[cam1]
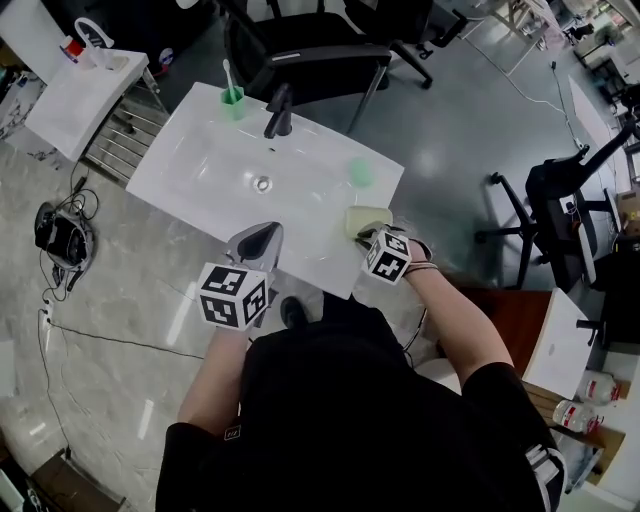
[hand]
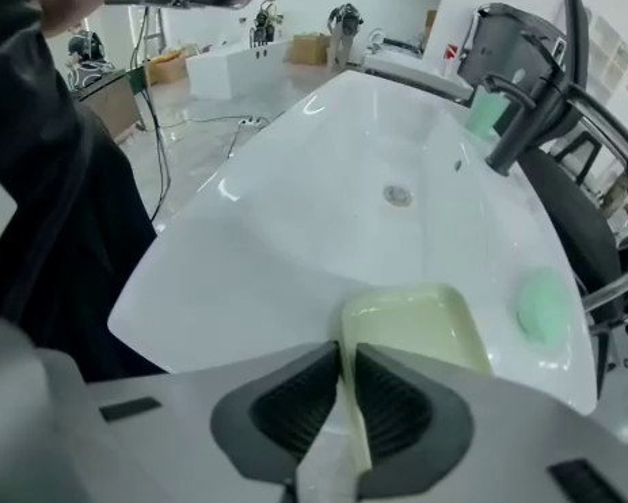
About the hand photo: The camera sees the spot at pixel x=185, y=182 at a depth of one hundred twenty-nine centimetres.
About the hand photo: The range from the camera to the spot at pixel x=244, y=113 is one hundred seventy-nine centimetres.
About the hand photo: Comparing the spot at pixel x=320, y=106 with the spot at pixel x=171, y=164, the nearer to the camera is the spot at pixel x=320, y=106.
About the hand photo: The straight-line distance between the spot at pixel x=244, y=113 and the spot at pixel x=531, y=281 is two hundred thirty-six centimetres.
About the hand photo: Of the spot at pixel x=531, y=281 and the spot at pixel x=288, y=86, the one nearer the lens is the spot at pixel x=531, y=281.
